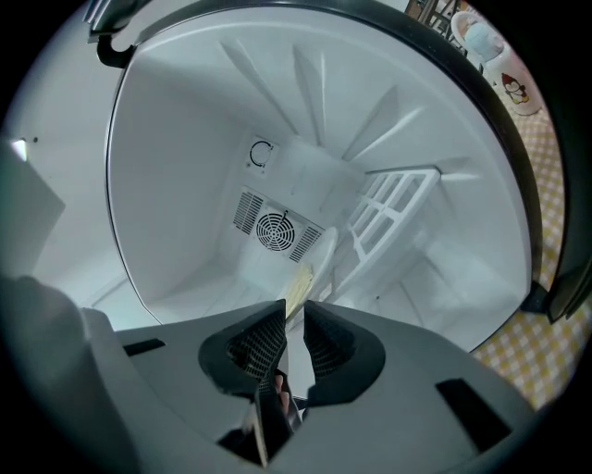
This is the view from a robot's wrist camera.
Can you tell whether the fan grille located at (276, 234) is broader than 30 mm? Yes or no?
Yes.
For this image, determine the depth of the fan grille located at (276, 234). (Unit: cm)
27.4
